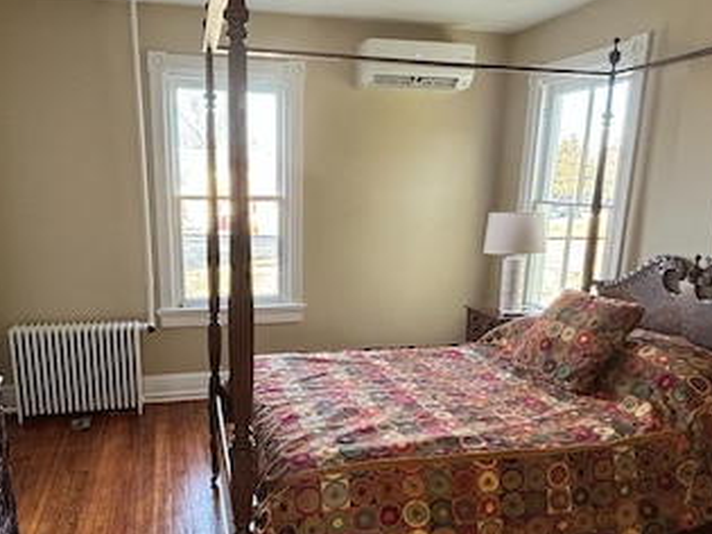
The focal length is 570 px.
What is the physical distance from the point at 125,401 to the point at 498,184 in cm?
308

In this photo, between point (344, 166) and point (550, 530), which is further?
point (344, 166)

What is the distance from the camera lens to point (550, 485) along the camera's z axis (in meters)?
1.81

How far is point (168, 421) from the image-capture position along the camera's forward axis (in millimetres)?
3500

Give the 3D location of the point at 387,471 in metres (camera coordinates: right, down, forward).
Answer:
(0.09, 0.63, 1.67)

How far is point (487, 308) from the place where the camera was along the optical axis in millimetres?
3976

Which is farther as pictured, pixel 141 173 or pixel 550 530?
pixel 141 173

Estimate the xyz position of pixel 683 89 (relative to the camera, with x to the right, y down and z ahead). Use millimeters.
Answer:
(1502, -799, 2903)

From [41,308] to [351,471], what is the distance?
2.79 m

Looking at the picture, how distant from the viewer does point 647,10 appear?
10.4 ft

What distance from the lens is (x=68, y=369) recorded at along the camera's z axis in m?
3.44

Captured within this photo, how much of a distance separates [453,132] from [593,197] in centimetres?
129

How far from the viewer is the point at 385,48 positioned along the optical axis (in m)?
3.78

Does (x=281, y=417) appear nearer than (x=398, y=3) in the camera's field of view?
Yes

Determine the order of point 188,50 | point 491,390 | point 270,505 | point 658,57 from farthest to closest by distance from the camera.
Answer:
1. point 188,50
2. point 658,57
3. point 491,390
4. point 270,505

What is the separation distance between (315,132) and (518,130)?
1418 millimetres

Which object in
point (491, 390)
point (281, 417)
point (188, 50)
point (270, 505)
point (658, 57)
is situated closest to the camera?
point (270, 505)

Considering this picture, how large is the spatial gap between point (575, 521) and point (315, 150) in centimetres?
288

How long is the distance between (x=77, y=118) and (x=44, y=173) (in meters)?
0.40

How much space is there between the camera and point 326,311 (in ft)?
13.7

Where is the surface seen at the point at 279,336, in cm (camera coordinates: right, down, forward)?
(-58, 52, 408)

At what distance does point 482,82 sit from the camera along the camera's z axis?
4.28 m

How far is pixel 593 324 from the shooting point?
252cm
